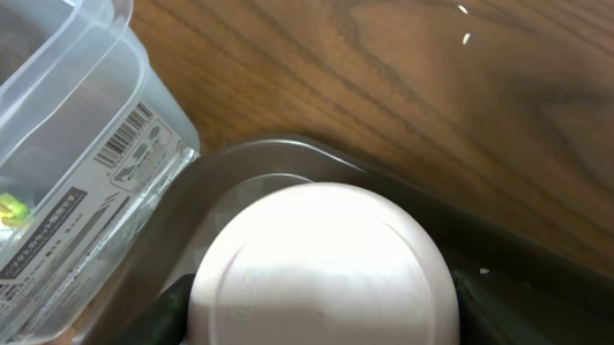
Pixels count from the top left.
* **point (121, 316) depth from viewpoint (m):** 0.156
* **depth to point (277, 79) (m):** 0.194
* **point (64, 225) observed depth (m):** 0.125
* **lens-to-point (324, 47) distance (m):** 0.198
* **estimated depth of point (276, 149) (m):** 0.175
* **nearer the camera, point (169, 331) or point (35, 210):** point (169, 331)
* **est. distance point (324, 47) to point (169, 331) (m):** 0.164
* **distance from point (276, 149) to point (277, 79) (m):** 0.042
